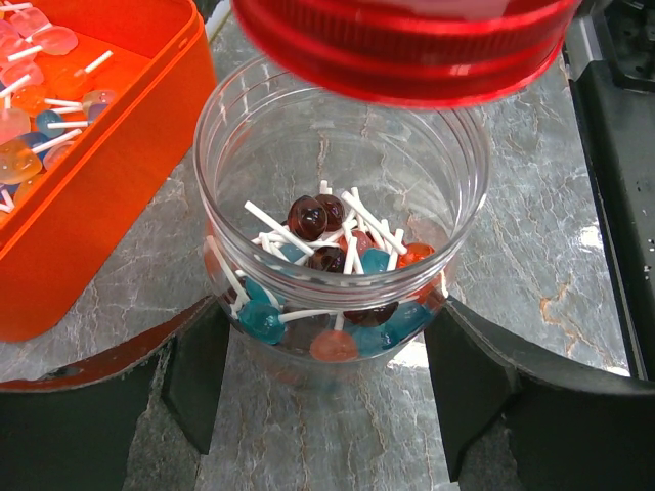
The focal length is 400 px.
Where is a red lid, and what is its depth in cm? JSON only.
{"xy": [415, 53], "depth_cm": 5.5}
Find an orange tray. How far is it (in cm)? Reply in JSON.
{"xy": [57, 237], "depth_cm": 16.7}
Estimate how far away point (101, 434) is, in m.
0.065
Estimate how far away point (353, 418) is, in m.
0.177
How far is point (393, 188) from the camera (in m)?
0.227
